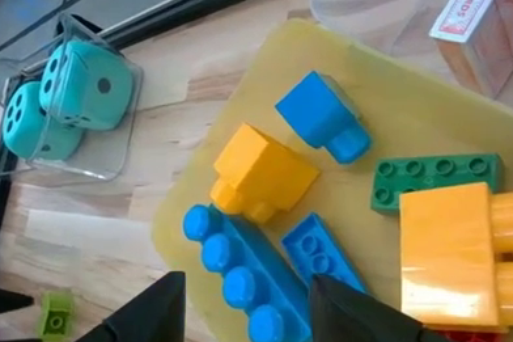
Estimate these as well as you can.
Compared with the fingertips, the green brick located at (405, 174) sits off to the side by 10.4 centimetres right.
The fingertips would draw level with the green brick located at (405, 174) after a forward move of 14.4 centimetres.
